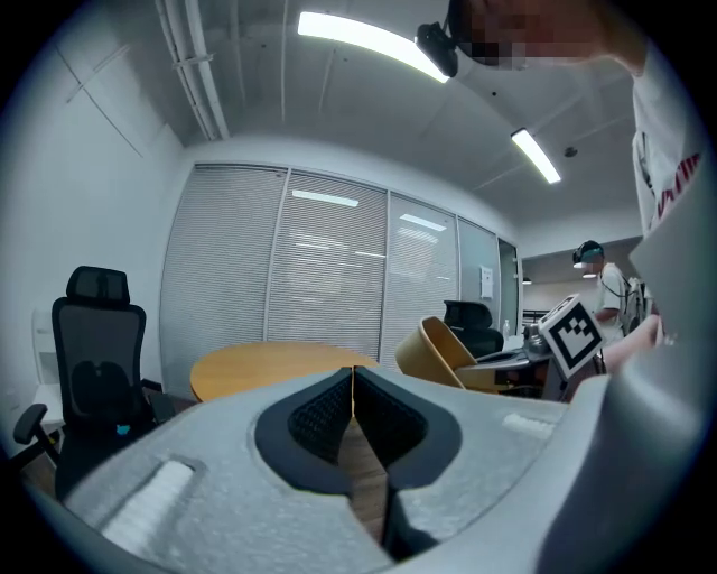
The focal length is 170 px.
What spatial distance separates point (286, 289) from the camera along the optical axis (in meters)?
1.42

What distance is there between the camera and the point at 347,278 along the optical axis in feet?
5.25

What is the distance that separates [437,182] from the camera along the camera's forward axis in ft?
6.80

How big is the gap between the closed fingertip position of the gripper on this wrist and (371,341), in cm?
160.8

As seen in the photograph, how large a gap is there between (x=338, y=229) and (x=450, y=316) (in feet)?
4.08

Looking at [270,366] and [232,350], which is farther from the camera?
[232,350]

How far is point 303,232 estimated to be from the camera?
4.908 feet

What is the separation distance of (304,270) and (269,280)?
0.32 m

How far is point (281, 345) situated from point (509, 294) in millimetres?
3845

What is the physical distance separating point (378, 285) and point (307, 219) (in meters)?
0.95

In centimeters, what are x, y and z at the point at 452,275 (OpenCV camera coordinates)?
(120.4, -12.2, 201.1)

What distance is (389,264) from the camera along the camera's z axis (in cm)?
174.0

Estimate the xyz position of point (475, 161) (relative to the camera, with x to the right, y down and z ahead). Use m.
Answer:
(2.083, -2.186, 2.255)

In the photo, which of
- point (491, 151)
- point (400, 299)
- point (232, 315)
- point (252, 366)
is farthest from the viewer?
point (491, 151)

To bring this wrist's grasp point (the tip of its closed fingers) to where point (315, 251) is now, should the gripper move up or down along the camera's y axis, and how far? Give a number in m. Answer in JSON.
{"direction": "up", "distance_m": 0.359}

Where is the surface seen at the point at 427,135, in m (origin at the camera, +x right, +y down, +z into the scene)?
(1.078, -2.343, 2.021)

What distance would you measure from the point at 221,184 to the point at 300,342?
1731 mm

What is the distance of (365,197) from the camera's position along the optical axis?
171.7 centimetres

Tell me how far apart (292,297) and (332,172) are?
53.28 inches

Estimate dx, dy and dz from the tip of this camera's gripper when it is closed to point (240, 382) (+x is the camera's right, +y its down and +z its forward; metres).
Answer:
(-0.495, 0.353, 0.447)

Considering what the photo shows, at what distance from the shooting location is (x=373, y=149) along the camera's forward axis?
70.50 inches

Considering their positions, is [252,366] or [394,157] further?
[394,157]

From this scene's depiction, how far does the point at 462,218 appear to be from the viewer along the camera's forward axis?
7.063 ft

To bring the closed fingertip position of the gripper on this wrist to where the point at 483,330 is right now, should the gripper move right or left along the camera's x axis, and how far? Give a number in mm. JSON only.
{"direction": "right", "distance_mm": 691}

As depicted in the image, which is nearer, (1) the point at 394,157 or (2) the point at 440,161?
(1) the point at 394,157

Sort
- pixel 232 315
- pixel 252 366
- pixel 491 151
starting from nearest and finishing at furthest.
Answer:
pixel 252 366
pixel 232 315
pixel 491 151

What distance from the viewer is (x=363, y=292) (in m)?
1.64
